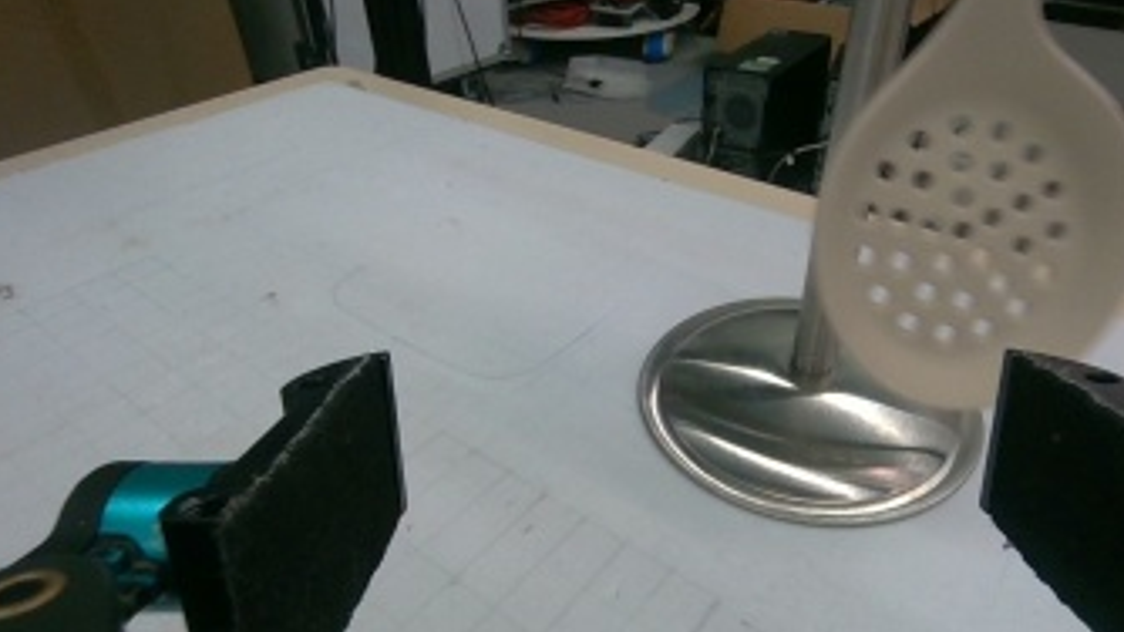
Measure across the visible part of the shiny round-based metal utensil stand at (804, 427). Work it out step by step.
Actual size: about 13.7 cm
Edge pixels: (662, 340), (929, 503)
Size in the image = sqrt((929 - 662)^2 + (503 - 340)^2) = 313 px
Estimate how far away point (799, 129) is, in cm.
175.2
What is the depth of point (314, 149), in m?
0.558
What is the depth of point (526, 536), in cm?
26.5
